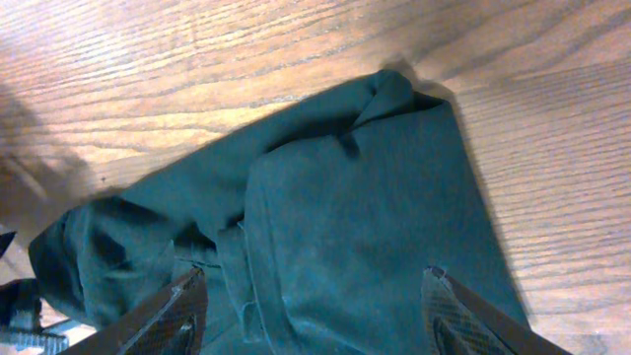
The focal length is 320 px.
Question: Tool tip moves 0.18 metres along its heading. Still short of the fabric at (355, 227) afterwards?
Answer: No

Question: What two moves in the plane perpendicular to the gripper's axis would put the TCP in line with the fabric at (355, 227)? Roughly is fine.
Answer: 0.03 metres right / 0.06 metres down

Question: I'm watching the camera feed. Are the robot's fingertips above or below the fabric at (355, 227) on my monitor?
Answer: Below

